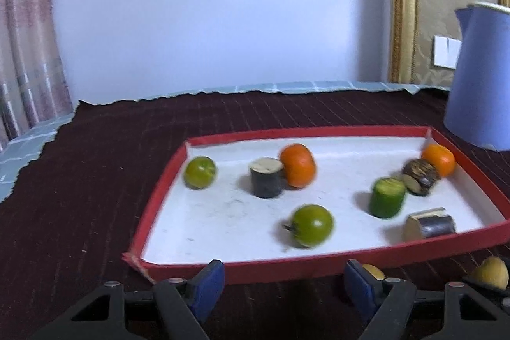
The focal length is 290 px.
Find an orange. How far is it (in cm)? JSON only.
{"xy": [299, 166], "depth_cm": 27.5}
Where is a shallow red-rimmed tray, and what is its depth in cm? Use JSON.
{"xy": [187, 227], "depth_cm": 25.2}
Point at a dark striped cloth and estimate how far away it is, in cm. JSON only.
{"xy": [64, 229], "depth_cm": 24.9}
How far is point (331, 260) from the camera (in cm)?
18.5
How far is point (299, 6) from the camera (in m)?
0.73
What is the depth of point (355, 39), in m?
0.78
